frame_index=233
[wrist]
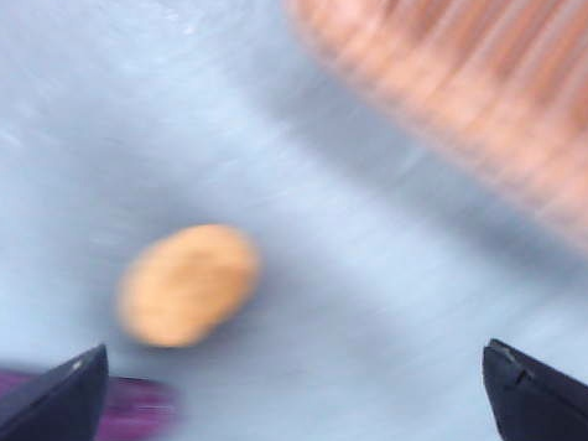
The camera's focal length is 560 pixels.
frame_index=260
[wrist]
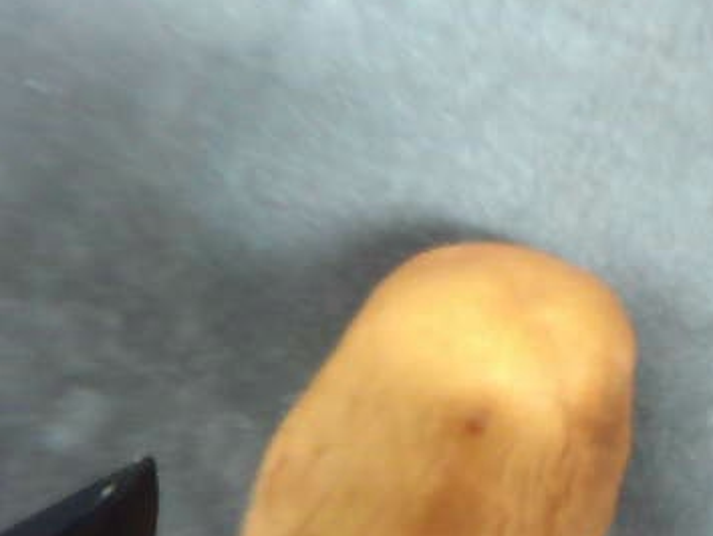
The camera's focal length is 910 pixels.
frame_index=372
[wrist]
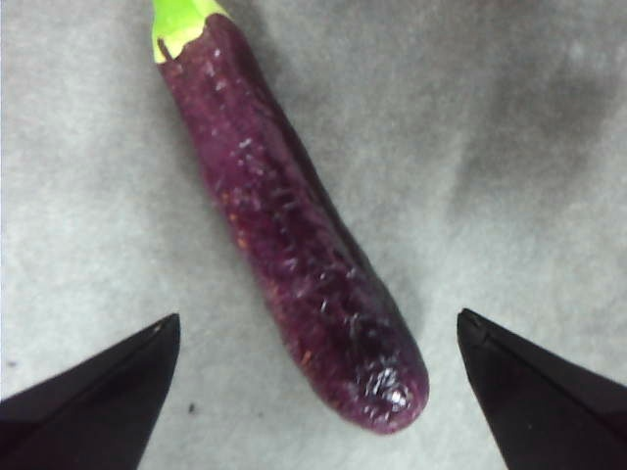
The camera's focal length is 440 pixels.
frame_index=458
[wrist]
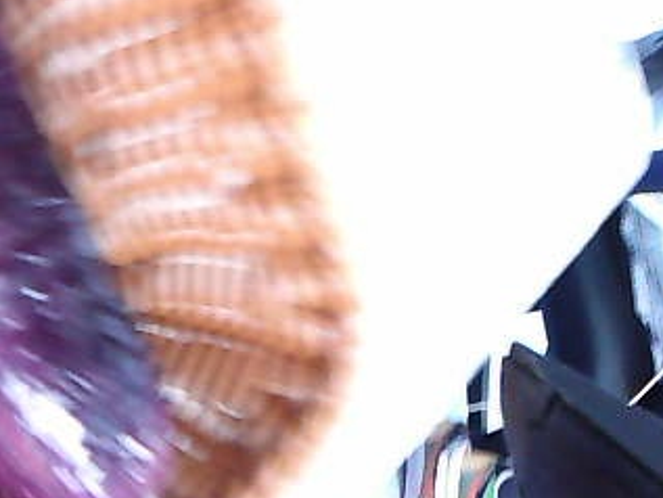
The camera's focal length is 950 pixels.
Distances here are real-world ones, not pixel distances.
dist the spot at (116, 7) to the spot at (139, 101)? Roughly 1.7 cm in a straight line.
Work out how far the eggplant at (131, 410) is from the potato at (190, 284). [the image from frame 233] I'd say 8.2 cm.
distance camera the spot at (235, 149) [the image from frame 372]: It's 14.0 cm away.
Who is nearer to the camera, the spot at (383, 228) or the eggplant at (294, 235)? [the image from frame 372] It looks like the eggplant at (294, 235) is nearer.
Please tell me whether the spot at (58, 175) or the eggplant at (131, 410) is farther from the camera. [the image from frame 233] Farther: the spot at (58, 175)
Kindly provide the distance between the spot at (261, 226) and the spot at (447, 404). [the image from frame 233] My estimate is 17.9 cm.
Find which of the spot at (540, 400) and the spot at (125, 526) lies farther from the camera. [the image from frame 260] the spot at (540, 400)
